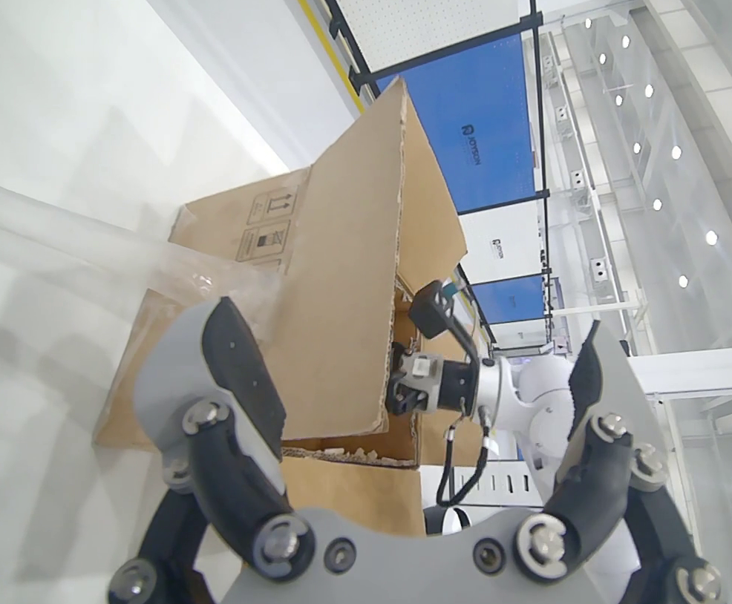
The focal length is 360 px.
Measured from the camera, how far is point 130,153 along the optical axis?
35.2 cm

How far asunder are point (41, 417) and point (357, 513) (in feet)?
0.81

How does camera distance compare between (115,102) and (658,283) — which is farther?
(658,283)

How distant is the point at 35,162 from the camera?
0.932 feet

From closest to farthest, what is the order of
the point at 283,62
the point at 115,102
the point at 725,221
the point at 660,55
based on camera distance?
the point at 115,102, the point at 283,62, the point at 725,221, the point at 660,55

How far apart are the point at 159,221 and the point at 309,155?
1536 millimetres

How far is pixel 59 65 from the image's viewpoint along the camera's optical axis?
303mm

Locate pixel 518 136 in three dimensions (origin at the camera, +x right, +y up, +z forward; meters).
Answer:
(1.072, 1.178, 2.393)

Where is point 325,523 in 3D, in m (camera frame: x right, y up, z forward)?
(-0.007, -0.040, 0.064)

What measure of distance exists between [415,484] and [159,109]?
0.51 meters

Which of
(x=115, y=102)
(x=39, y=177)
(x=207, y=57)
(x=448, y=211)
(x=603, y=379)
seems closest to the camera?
(x=603, y=379)

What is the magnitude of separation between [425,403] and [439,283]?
0.426 feet

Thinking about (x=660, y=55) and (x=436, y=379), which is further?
(x=660, y=55)

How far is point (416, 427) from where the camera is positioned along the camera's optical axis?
1.504 ft

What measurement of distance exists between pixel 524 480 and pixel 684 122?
581.7 cm

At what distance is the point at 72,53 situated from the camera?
0.31 meters

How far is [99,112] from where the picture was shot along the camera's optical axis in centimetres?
32.9

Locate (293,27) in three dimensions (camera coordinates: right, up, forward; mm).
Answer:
(-356, 1324, 1734)

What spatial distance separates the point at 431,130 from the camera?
2.47 m

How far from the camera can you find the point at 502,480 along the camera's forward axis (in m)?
2.82

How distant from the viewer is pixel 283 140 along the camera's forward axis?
161.3cm

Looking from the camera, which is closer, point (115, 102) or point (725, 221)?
point (115, 102)

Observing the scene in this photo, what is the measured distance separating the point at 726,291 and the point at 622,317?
1536 millimetres
